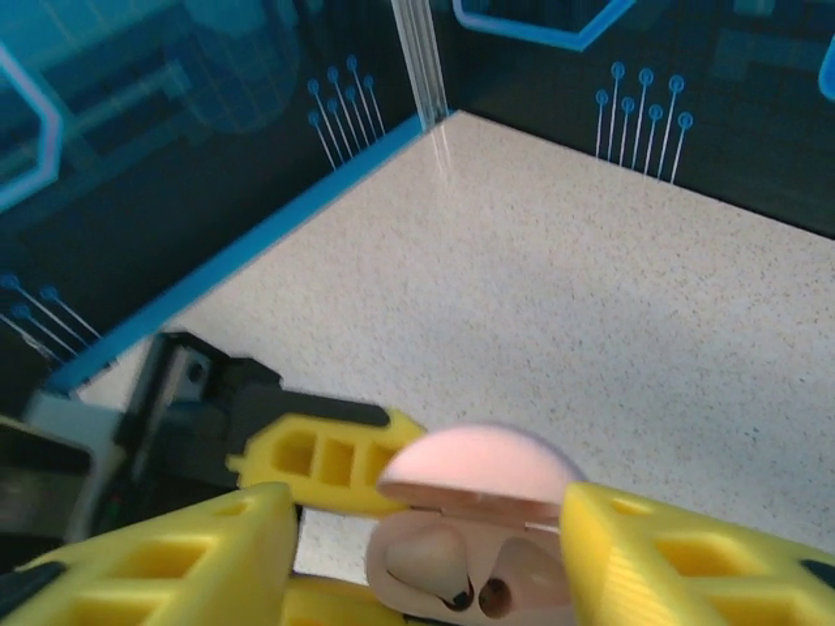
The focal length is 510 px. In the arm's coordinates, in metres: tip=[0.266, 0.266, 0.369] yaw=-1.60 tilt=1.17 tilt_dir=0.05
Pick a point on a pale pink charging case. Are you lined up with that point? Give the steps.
Pale pink charging case: at (491, 483)
Going straight down, the gripper lands at: (443, 538)
Offset right in the picture: about 0.012 m
Offset up in the picture: about 0.005 m
Picture right, in the arm's axes = (cos(yaw), sin(yaw)) = (cos(-1.60), sin(-1.60)) = (-0.029, -1.000)
Picture up, in the arm's axes = (-sin(yaw), cos(yaw)) = (1.000, -0.029)
Move = offset right * picture right + offset up * picture up = 0.012 * (-0.029, -1.000) + 0.005 * (1.000, -0.029) = (0.005, -0.012) m
Target = tip + move = (0.266, 0.266) + (0.005, -0.012) = (0.271, 0.254) m
Length of the move = sqrt(0.005^2 + (-0.012)^2) = 0.013 m
Lined up (within 0.02 m)? 0.013 < 0.02, so yes
